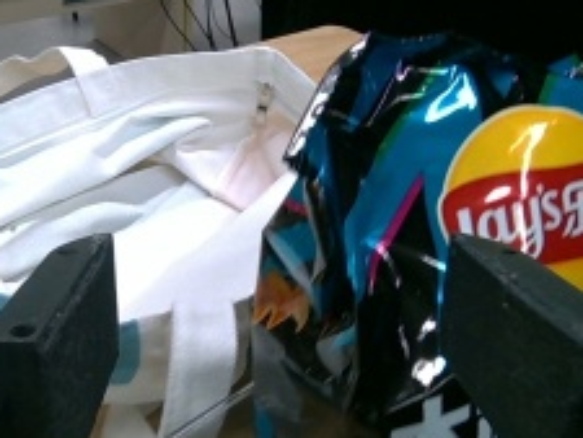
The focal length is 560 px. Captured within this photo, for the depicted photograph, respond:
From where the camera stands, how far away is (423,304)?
132 mm

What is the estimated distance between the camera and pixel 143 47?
6.264ft

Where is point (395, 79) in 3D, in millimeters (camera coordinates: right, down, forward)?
(25, -35, 145)

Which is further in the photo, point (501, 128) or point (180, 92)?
point (180, 92)

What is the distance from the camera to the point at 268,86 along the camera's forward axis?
39.6 centimetres

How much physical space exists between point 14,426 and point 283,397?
0.334 feet

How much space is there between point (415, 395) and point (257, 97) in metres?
0.308

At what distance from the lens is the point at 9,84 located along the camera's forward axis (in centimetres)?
45.7

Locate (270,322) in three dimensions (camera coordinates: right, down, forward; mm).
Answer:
(-6, 30, 163)

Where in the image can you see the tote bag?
(45, 208)

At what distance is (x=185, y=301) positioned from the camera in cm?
20.3

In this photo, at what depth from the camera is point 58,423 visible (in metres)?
0.069

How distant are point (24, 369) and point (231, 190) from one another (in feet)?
1.130

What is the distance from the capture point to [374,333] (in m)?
0.134

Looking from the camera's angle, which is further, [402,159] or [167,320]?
[167,320]

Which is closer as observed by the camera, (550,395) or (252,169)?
(550,395)

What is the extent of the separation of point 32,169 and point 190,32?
155.6 centimetres

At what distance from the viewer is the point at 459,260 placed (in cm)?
9.7
